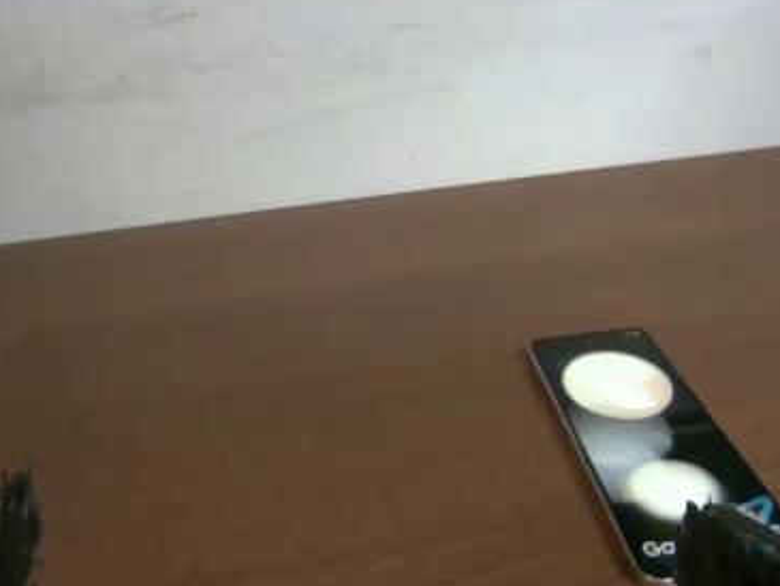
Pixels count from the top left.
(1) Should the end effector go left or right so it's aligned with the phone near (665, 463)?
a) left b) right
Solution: b
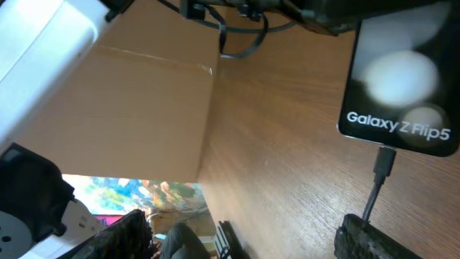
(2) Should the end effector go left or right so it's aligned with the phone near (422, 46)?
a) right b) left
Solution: a
